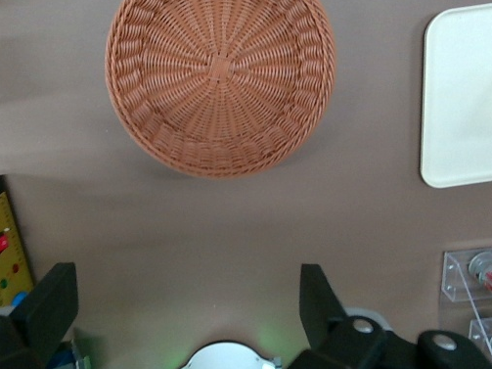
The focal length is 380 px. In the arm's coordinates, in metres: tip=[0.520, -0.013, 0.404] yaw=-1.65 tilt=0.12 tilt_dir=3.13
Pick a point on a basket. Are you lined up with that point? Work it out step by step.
Basket: at (219, 59)
Spot straight below the gripper: (206, 106)
Offset right in the image ≈ 0.020 m
Offset up in the image ≈ 0.065 m
Image right, in the arm's axes = (cos(yaw), sin(yaw)) = (cos(-1.65), sin(-1.65)) = (-0.079, -0.997)
Image up, in the arm's axes = (-sin(yaw), cos(yaw)) = (0.997, -0.079)
Move = offset right · image right + offset up · image up = 0.020 · (-0.079, -0.997) + 0.065 · (0.997, -0.079) = (0.063, -0.025) m
Goal = tip + move = (0.520, -0.013) + (0.063, -0.025) = (0.583, -0.038) m
Length of the move = √(0.063² + (-0.025)²) = 0.068 m
Lined up (within 0.02 m)? 0.068 ≥ 0.02, so no
